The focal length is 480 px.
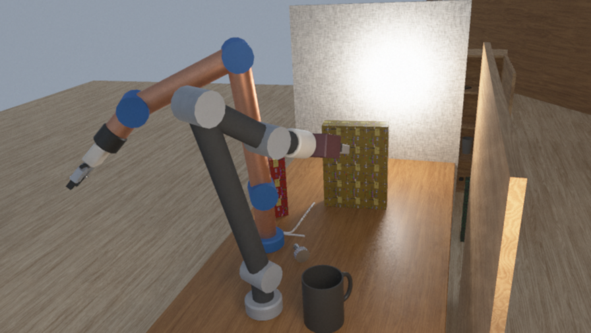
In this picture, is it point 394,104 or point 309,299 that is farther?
point 394,104

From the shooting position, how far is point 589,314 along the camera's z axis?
1.916m

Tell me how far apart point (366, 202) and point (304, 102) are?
56.5cm

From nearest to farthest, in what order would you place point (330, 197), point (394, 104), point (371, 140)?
point (371, 140), point (330, 197), point (394, 104)

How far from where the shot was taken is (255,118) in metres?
1.147

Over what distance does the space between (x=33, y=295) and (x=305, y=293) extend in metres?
1.805

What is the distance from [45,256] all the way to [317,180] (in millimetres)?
1700

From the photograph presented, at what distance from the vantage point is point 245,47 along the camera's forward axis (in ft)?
3.493

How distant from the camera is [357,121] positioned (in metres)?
1.412

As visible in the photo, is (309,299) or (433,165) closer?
(309,299)

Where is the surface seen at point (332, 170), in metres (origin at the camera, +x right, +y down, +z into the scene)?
(0.111, 0.013, 1.446)

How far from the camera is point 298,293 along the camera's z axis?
1109mm

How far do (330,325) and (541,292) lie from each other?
148.0 centimetres

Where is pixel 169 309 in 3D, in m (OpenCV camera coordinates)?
(-0.284, 0.323, 1.079)

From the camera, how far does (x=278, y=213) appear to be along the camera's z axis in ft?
4.736

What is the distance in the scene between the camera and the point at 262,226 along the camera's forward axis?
125.7 centimetres

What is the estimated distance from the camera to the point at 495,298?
2.271 ft

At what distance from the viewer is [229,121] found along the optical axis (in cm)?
82.4

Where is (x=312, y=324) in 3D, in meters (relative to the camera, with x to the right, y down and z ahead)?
(0.035, 0.324, 0.981)

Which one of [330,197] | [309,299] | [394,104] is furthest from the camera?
[394,104]

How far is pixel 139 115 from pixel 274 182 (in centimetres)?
45.8

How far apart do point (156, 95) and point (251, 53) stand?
0.781ft

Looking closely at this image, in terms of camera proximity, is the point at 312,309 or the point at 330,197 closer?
the point at 312,309
